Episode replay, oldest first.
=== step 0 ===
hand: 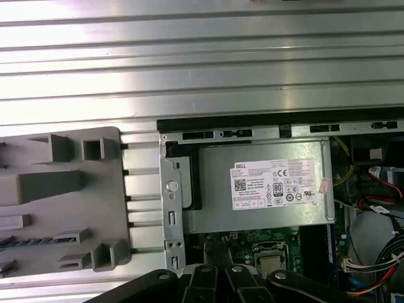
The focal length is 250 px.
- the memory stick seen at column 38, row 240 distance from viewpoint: 353 mm.
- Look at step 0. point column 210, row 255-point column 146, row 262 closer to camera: Point column 210, row 255.
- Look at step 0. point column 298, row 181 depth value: 226 mm.
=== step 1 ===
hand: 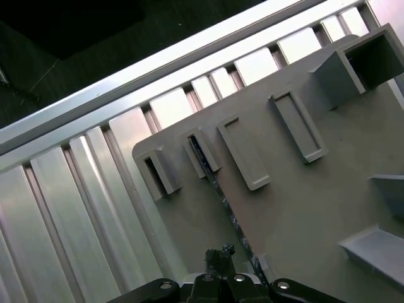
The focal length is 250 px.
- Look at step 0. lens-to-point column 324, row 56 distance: 391 mm.
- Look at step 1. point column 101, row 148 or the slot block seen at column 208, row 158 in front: The slot block seen at column 208, row 158.
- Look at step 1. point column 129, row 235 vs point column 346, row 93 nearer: Point column 346, row 93.
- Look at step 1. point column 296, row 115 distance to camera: 188 mm.
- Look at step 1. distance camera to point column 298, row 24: 207 mm.
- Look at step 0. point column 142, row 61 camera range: 383 mm.
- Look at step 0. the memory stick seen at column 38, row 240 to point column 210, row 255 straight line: 319 mm.
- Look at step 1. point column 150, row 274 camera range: 207 mm.
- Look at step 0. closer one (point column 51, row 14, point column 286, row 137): Point column 286, row 137.
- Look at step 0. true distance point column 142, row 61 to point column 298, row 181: 292 mm.
